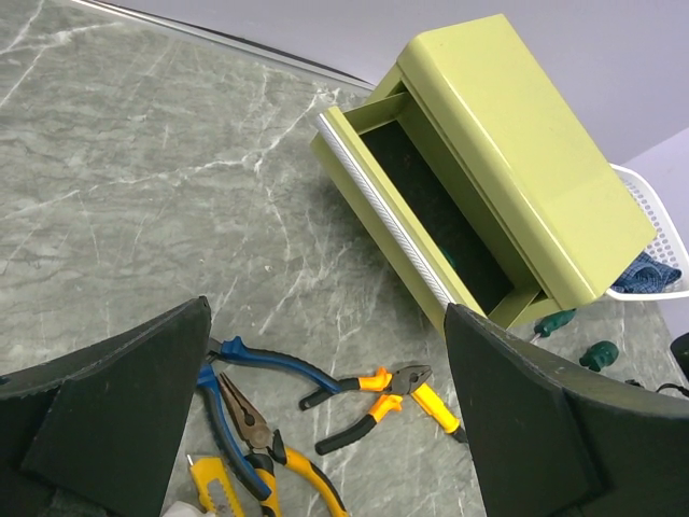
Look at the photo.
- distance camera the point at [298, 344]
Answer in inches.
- around 15.7 in
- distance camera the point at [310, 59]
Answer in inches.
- around 23.0 in
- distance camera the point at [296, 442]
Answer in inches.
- around 14.3 in
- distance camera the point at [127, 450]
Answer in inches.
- around 3.7 in
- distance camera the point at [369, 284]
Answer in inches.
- around 18.5 in
